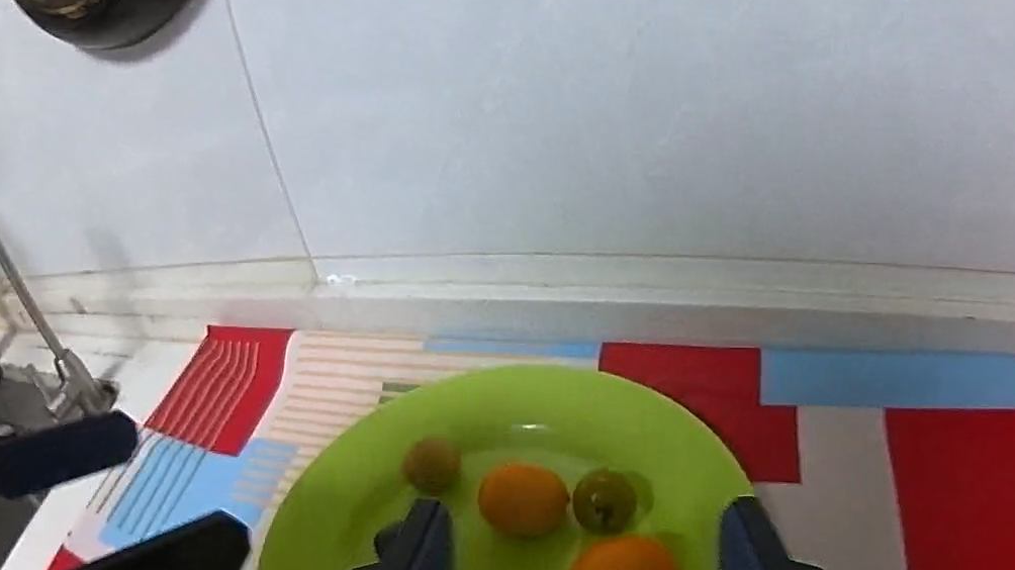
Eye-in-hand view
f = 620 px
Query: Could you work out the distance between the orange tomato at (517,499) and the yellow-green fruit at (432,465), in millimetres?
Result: 50 mm
